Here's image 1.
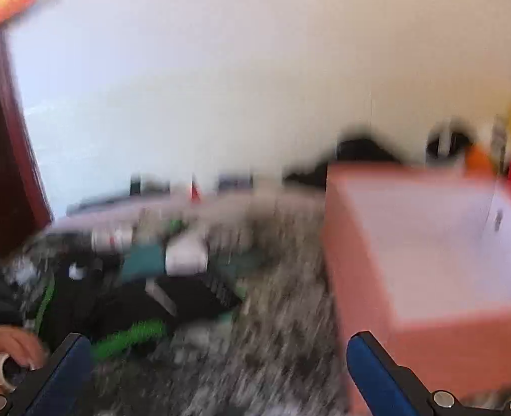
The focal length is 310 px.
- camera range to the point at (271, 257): 46.8 centimetres
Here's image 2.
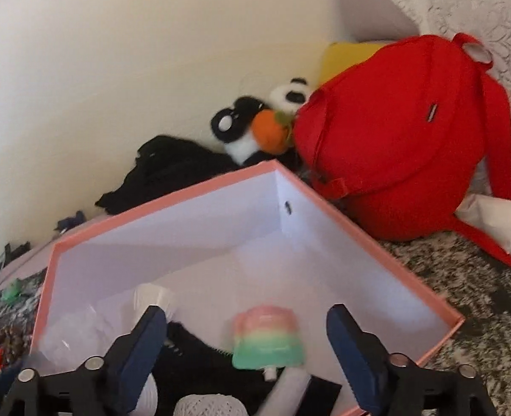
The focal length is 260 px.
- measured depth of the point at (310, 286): 31.6 centimetres
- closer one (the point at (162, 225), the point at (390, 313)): the point at (390, 313)
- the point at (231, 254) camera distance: 39.0 centimetres
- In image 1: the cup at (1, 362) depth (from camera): 22.3 centimetres
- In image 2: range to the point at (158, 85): 58.1 centimetres
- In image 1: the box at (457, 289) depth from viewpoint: 36.7 centimetres
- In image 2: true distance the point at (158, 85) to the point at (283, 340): 62.6 centimetres
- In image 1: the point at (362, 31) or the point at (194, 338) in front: the point at (194, 338)
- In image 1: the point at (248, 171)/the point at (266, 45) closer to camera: the point at (266, 45)
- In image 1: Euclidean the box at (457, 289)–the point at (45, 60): 112.2 centimetres
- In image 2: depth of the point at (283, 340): 24.3 centimetres
